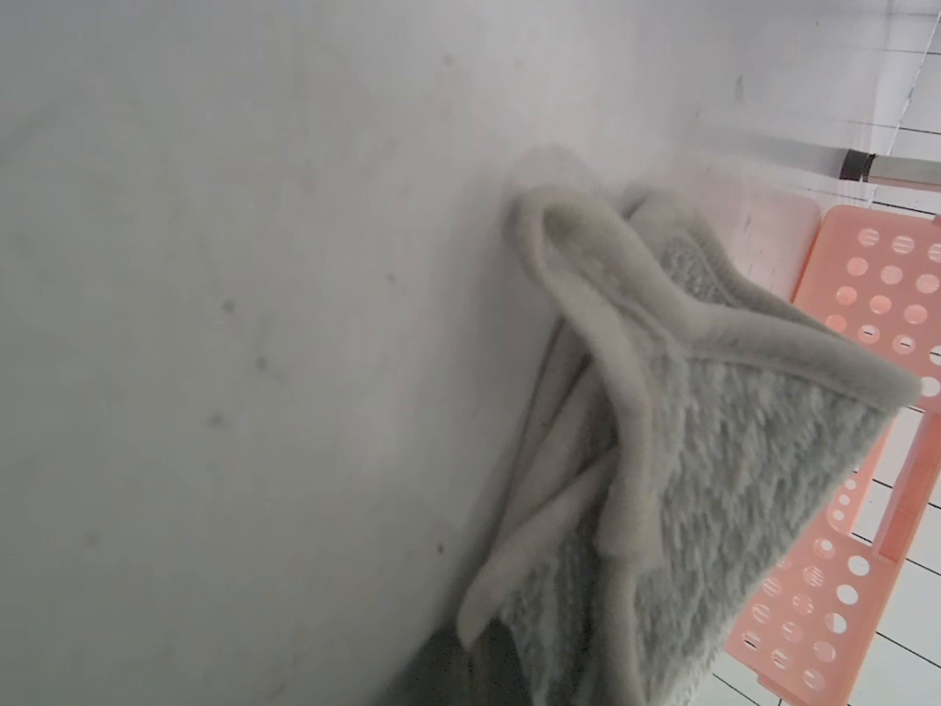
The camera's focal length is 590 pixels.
**Which direction and how far sideways to align the fingertips with the fabric at (708,409)?
A. left 47 millimetres
B. right 47 millimetres**
B.

**Check whether the pink perforated plastic basket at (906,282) sits less than 690 millimetres away from the jaw tips.
A. No
B. Yes**
B.

**What distance separates the fabric at (708,409) from the camera?
A. 101 millimetres
B. 47 millimetres
C. 464 millimetres
D. 216 millimetres**
A.

**Homework: given the wrist camera view, must the robot's hand move up or down to point directly at the fabric at (708,409)?
A. down
B. up**
B.

